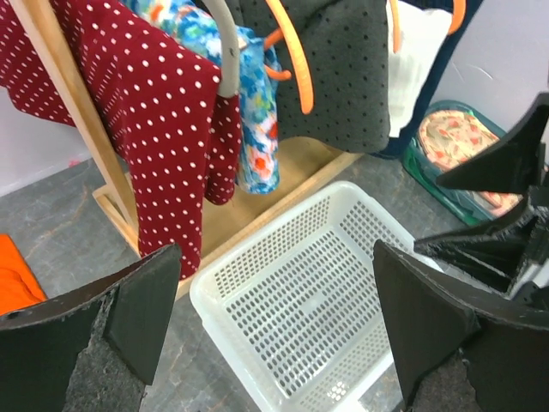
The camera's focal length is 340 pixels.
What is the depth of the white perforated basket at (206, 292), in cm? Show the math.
Actual size ≈ 27.1 cm
Edge pixels: (269, 224), (375, 382)
Size in pixels = √((375 − 269)² + (382 − 224)²) = 190 px
Distance = focal length × actual size ÷ size in pixels = 340 × 27.1 ÷ 190 = 48.5 cm
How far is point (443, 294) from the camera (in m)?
0.086
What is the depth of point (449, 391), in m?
0.081
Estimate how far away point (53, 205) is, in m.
0.616
